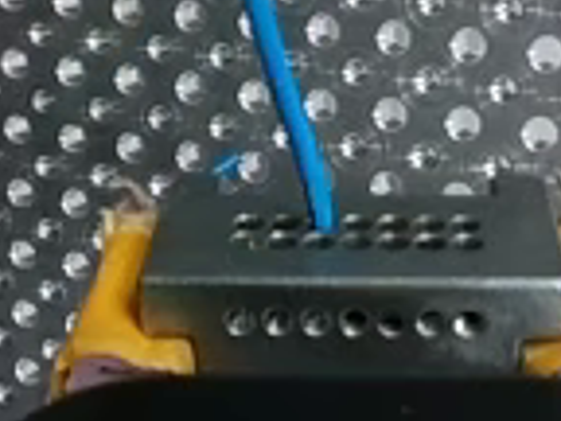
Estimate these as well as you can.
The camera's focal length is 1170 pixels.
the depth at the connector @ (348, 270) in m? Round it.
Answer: It's about 0.12 m away.
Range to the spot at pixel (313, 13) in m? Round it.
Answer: The spot at pixel (313, 13) sits about 0.31 m away.
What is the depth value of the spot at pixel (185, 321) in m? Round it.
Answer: About 0.12 m from the camera.
